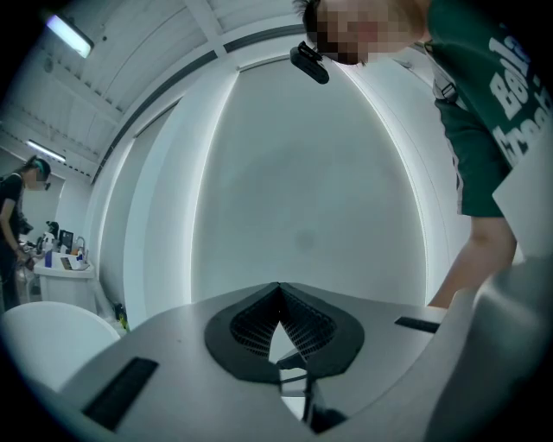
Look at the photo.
The distance between the lens and the wall at column 303, row 190 is 37.5 cm.
Pixel column 352, row 209 is at a depth of 32.9 cm.
A string stretched from the wall at column 303, row 190 to pixel column 352, row 209 would measure 14.7 cm.
